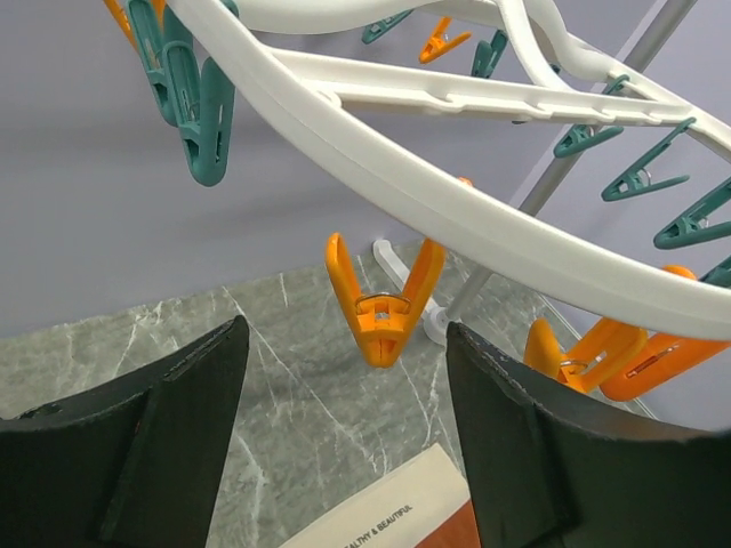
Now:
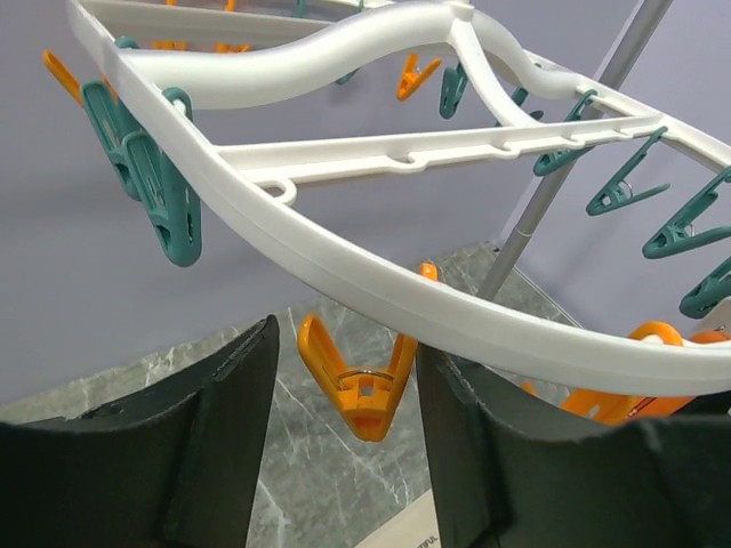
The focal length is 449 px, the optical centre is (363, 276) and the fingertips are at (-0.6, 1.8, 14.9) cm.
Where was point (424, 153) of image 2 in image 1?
[462, 97]
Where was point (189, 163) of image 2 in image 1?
[236, 62]
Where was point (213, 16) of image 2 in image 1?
out of view
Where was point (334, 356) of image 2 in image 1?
[352, 283]
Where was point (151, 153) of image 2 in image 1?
[189, 65]
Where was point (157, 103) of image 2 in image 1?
[208, 2]
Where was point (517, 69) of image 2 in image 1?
[556, 40]
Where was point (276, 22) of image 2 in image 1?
out of view
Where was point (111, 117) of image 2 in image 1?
[153, 33]
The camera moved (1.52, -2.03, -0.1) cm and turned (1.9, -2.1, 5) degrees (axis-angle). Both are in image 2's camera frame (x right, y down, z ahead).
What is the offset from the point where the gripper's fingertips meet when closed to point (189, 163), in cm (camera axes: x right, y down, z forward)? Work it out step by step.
In image 1: (236, 62)
Lens distortion: small
Without the rotation = (236, 62) rotated by (-1.9, 2.1, -5) degrees = (238, 93)
Shift in y = 93 - 163 = -70 px
Pixels from centre = 93 - 276 = -183 px
Depth = (focal length * move down - pixels from centre * move ahead) / shift = (449 * (-2.03) - (-183) * (-0.1)) / (-70) = (-911.47 - 18.3) / (-70) = -929.77 / (-70) = 13.3 cm
Right of the camera = (x - centre x) * depth / focal length = (189 - 363) * 13.3 / 449 = -5.2 cm
Down from the camera = (y - centre y) * depth / focal length = (163 - 276) * 13.3 / 449 = -3.3 cm
Offset = (right, down, depth) - fingertips = (-5.2, -3.3, 13.3) - (-0.6, 1.8, 14.9) = (-4.6, -5.1, -1.6) cm
Would closing now pinch that exact spot? no
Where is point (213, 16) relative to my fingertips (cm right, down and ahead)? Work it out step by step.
In image 1: out of view, so can't triangulate
Depth by eye: about 23.5 cm
Right of the camera: about -8.0 cm
Down from the camera: about -13.8 cm
Offset = (right, down, depth) - fingertips = (-8.0, -13.8, 23.5) - (-0.6, 1.8, 14.9) = (-7.4, -15.6, 8.6) cm
Would closing now pinch that exact spot? no
